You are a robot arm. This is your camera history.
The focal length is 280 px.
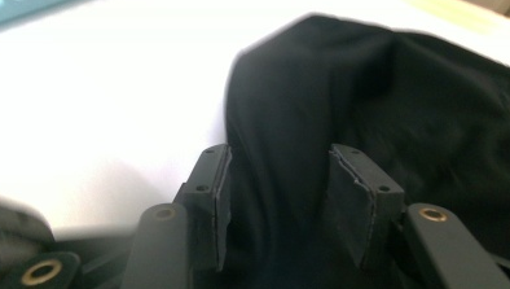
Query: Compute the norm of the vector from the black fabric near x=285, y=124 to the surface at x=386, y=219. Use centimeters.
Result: 11
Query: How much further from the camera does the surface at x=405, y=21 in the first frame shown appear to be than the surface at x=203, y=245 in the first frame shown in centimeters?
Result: 19
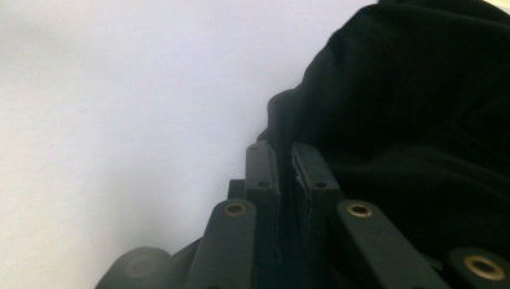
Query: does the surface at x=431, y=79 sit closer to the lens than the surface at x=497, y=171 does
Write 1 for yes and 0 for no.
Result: 0
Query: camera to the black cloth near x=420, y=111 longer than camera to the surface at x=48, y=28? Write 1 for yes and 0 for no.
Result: 0
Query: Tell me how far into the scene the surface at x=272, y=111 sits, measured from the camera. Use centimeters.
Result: 14
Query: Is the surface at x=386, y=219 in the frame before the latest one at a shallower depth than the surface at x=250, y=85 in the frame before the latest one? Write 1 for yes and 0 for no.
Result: 1
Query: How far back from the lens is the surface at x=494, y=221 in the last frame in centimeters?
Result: 9
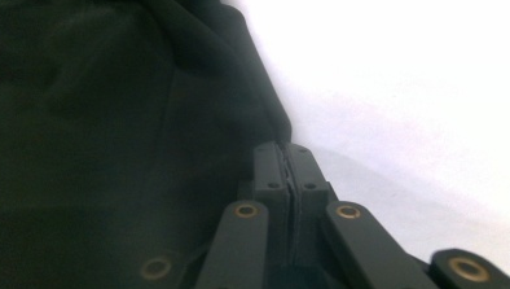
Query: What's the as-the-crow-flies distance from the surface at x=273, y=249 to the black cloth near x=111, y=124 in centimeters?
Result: 12
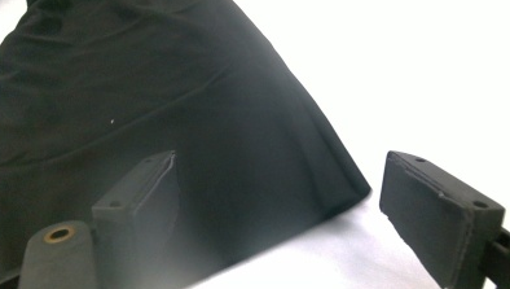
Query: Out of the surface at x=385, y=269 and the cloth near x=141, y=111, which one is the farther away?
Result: cloth near x=141, y=111
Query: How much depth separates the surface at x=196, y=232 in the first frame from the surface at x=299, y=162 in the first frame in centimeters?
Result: 9
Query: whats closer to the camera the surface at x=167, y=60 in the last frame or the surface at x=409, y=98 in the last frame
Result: surface at x=409, y=98 in the last frame
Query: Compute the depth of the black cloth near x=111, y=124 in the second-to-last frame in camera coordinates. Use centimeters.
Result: 16
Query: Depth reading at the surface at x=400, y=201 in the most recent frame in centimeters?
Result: 9
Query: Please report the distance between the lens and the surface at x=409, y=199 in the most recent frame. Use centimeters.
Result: 8
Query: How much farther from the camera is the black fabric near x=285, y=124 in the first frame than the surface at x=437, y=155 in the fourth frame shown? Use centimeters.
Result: 3
